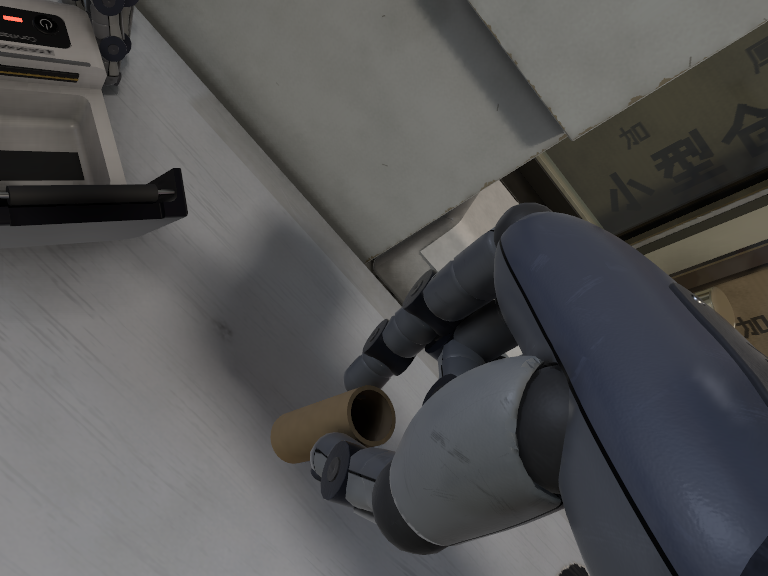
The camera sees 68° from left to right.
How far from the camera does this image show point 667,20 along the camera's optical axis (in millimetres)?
244

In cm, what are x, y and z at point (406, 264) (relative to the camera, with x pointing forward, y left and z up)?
(46.0, -1.8, 1.9)

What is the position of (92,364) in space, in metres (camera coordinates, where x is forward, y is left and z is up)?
(0.305, 0.156, -0.041)

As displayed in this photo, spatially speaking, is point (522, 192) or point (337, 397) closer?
point (337, 397)

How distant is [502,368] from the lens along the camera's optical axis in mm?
103

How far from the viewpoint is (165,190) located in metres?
0.257

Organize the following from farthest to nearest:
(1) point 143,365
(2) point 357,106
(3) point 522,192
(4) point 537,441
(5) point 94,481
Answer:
(3) point 522,192 > (2) point 357,106 > (1) point 143,365 > (5) point 94,481 > (4) point 537,441

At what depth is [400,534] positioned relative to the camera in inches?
4.84

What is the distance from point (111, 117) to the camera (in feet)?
1.183

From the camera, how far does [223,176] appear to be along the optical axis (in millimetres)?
397

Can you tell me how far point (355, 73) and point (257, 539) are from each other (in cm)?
28.7

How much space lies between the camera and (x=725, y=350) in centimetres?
8.9

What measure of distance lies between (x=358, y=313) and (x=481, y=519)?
0.328m

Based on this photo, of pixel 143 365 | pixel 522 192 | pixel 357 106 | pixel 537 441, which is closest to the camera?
pixel 537 441

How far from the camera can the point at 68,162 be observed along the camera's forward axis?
12.91 inches

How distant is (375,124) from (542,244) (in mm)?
277

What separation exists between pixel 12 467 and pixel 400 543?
232 mm

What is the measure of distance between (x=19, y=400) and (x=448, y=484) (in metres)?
0.260

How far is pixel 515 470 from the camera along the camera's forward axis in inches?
3.76

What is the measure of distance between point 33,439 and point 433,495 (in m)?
0.250

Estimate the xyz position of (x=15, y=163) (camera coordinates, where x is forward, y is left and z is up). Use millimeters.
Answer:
(310, 201, 68)

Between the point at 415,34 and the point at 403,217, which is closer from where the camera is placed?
the point at 415,34

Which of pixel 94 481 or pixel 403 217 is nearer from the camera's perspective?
pixel 94 481
